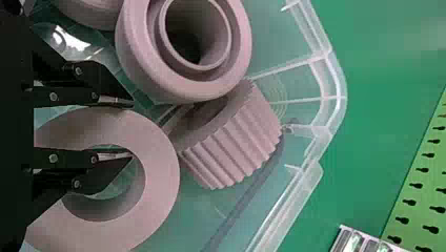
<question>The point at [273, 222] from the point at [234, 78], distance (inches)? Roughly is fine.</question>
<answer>4 in</answer>
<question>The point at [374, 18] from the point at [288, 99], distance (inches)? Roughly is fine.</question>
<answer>17 in</answer>
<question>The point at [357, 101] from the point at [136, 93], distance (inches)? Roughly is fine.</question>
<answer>17 in</answer>
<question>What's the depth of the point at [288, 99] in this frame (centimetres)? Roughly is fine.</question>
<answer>24 cm</answer>
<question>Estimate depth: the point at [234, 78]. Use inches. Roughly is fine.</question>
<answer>7 in</answer>
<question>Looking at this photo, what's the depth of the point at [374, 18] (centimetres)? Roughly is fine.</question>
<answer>50 cm</answer>
